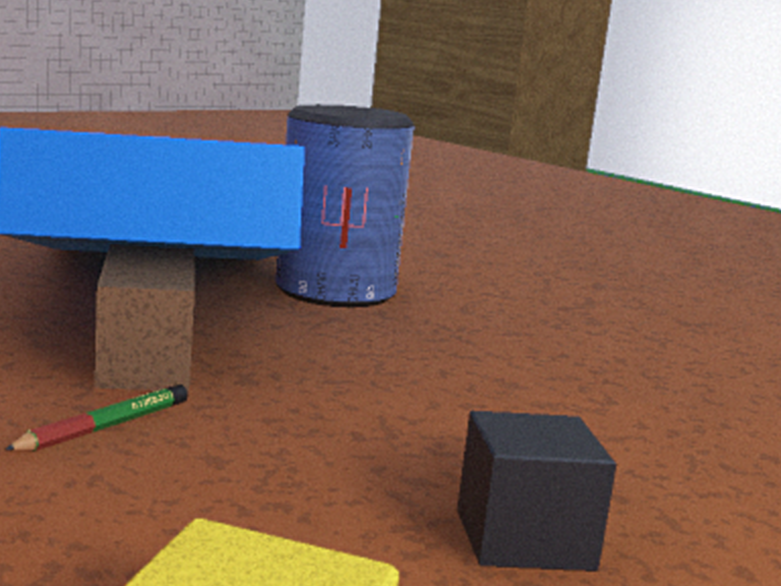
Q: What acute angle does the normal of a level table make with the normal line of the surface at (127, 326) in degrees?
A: 90 degrees
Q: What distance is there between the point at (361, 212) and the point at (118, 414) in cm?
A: 23.2 cm
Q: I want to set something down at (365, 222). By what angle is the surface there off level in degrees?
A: 90 degrees
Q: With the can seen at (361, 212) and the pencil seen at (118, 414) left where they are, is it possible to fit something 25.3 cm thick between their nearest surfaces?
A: no
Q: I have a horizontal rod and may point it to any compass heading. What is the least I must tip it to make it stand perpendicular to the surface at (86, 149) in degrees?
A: 15 degrees
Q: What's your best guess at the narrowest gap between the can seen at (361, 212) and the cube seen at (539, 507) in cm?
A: 25.8 cm
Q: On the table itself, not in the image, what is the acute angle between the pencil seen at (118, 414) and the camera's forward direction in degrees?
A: 33 degrees
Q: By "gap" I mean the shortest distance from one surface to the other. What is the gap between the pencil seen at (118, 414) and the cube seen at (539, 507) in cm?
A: 13.7 cm
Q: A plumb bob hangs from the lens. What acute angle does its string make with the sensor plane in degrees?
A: 15 degrees
